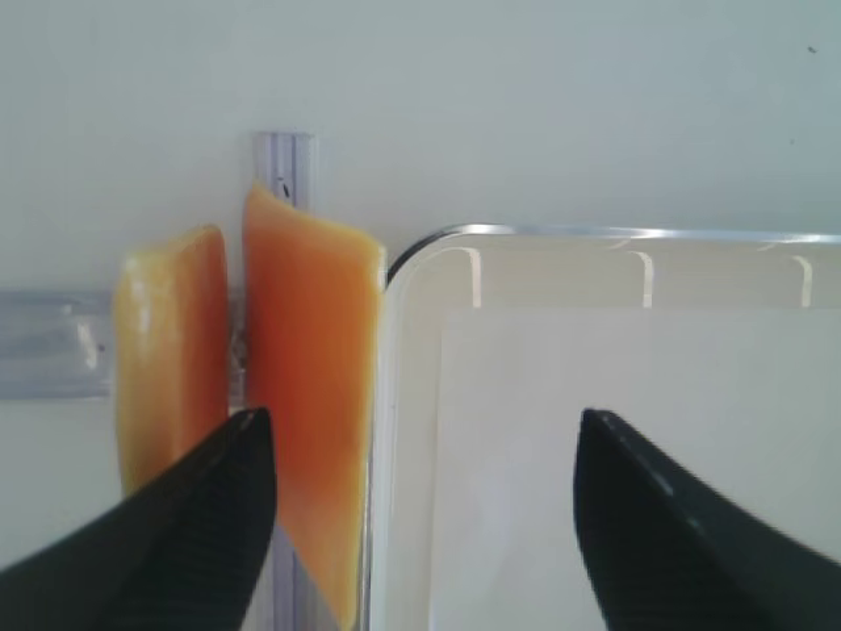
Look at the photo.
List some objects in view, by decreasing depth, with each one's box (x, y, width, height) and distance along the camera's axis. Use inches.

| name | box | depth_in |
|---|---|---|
| white plastic tray | [369, 225, 472, 406] | 8.6 |
| clear plastic strip | [0, 291, 244, 115] | 7.9 |
| clear plastic strip | [254, 131, 82, 500] | 7.9 |
| orange wedge block | [243, 185, 139, 445] | 5.7 |
| orange wedge block | [113, 226, 116, 267] | 4.6 |

